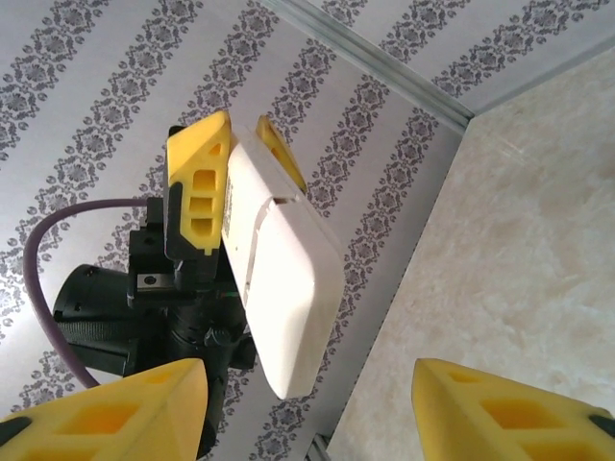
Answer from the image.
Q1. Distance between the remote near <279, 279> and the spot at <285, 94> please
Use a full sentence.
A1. A straight line from the remote near <279, 279> to the spot at <285, 94> would be 27.8 inches long.

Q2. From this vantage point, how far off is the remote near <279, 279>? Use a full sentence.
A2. The remote near <279, 279> is at a depth of 4.4 inches.

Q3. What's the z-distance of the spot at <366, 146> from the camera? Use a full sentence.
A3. Measured from the camera, the spot at <366, 146> is 31.2 inches away.

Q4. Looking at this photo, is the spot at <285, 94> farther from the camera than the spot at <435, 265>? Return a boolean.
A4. True

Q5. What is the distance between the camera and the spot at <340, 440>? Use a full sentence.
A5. The spot at <340, 440> lies at roughly 25.4 inches from the camera.

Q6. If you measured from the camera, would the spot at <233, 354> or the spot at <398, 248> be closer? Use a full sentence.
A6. The spot at <233, 354> and the spot at <398, 248> differ in depth, and the closer of them is the spot at <233, 354>.

